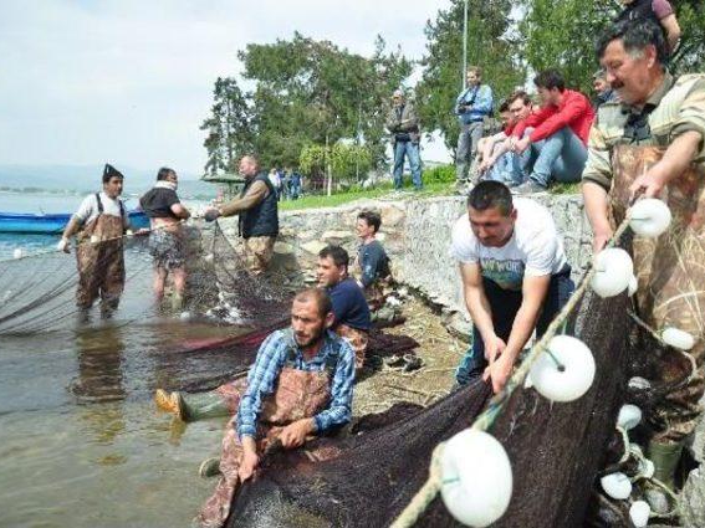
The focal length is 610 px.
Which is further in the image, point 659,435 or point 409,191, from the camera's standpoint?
point 409,191

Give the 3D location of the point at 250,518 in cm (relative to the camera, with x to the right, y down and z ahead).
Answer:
(-44, 111, 265)

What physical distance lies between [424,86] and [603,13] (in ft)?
53.7

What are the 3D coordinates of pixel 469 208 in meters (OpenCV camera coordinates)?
(0.57, -0.27, 2.92)

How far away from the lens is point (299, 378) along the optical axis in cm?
312

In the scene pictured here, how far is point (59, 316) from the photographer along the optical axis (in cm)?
621

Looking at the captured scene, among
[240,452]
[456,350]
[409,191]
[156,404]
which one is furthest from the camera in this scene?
[409,191]

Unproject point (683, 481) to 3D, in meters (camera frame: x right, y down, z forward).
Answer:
(1.61, 1.06, 2.92)

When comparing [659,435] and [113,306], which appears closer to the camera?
[659,435]

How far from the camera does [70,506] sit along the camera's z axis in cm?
325

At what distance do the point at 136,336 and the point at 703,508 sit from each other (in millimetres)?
5320

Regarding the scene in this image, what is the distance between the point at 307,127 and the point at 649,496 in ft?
127

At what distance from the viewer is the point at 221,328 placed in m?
6.59

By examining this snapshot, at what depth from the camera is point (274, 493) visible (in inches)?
106

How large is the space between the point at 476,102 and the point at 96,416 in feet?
21.4

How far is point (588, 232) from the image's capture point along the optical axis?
4327 millimetres

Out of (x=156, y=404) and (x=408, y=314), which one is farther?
(x=408, y=314)

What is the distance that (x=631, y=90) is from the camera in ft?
8.70

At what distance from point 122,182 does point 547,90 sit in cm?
475

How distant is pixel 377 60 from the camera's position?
128ft

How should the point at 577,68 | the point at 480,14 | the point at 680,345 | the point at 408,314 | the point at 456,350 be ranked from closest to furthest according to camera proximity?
the point at 680,345, the point at 456,350, the point at 408,314, the point at 577,68, the point at 480,14

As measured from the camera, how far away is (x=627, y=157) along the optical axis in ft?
8.88

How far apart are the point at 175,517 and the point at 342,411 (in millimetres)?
1006
